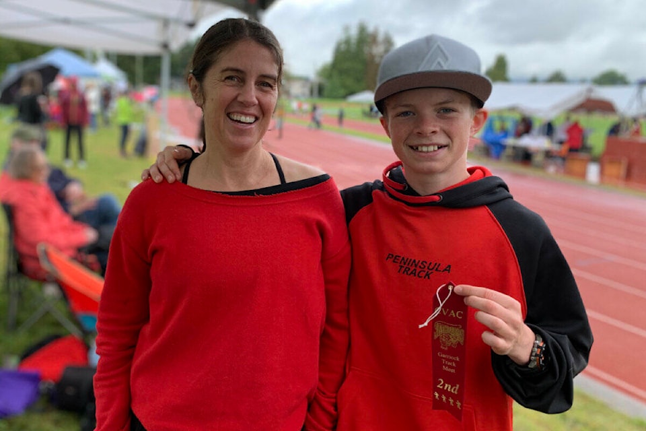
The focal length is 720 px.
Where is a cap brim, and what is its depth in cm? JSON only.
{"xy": [439, 81], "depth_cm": 115.9}
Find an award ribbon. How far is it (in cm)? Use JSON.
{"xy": [449, 351], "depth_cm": 110.5}
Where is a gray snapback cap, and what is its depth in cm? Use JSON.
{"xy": [431, 69], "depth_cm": 115.9}
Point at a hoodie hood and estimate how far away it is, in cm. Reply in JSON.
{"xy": [452, 195], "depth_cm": 118.8}
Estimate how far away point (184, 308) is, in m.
1.16
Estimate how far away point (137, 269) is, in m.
1.20
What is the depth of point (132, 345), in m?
1.25
